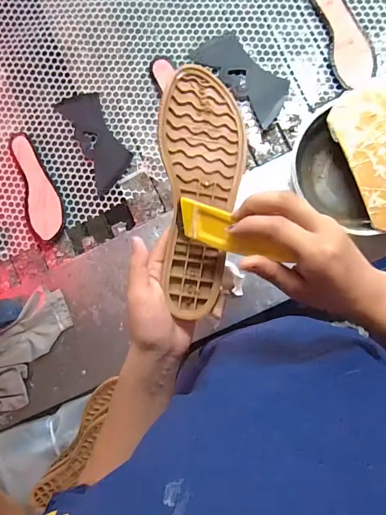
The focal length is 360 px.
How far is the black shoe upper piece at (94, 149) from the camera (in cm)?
72.3
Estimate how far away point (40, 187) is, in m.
0.72
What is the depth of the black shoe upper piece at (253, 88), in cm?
68.8
